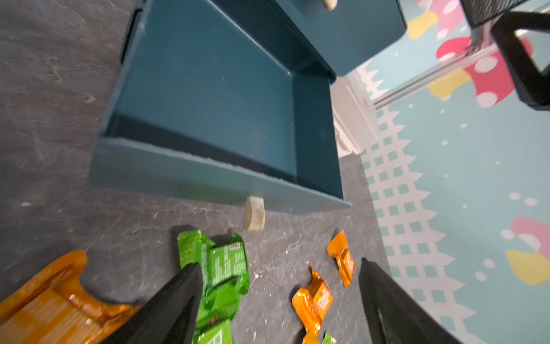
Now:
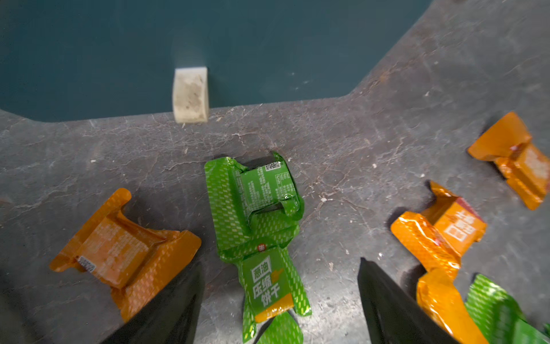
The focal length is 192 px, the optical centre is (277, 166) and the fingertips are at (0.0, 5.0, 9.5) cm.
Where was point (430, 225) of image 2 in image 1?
[311, 298]
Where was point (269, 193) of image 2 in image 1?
[229, 270]
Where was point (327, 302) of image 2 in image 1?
out of view
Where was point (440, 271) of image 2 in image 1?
[311, 331]
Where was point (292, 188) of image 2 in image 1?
[244, 266]
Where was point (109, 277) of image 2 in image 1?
out of view
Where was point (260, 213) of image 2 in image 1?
[218, 287]
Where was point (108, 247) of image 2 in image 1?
[42, 333]
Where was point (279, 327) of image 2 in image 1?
out of view
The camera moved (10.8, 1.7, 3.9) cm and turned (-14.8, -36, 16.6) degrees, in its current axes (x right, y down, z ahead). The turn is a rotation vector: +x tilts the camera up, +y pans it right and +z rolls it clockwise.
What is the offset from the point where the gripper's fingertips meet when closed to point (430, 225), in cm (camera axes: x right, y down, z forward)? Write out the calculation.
Same point in image 1: (311, 298)
Lens distortion: small
Corrected for the turn = (311, 298) rotated by (14.8, 36, -16.6) degrees = (502, 236)
Shift in x = 502 − 430 = 72 px
Pixels from centre = 502 − 277 = 225 px
Depth = (focal length × move right − pixels from centre × move ahead) / shift = (192 × 10.8 − 225 × 3.9) / 72 = (2073.6 − 877.5) / 72 = 1196.1 / 72 = 16.6 cm
Right of the camera ≈ 13.2 cm
Down from the camera ≈ 4.7 cm
From the fingertips = (right, down, depth) − fingertips = (13.2, 4.7, 16.6) − (0.0, 5.0, 9.5) = (13.2, -0.3, 7.1) cm
Between the fingers? no
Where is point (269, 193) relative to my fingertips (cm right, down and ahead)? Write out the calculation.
Same point in image 1: (229, 270)
Lens distortion: small
Corrected for the turn = (229, 270) rotated by (14.8, 36, -16.6) degrees = (377, 209)
Shift in x = 377 − 269 = 108 px
Pixels from centre = 377 − 277 = 100 px
Depth = (focal length × move right − pixels from centre × move ahead) / shift = (192 × 10.8 − 100 × 3.9) / 108 = (2073.6 − 390) / 108 = 1683.6 / 108 = 15.6 cm
Right of the camera ≈ -0.6 cm
Down from the camera ≈ 2.0 cm
From the fingertips = (right, down, depth) − fingertips = (-0.6, 2.0, 15.6) − (0.0, 5.0, 9.5) = (-0.6, -3.0, 6.1) cm
Between the fingers? no
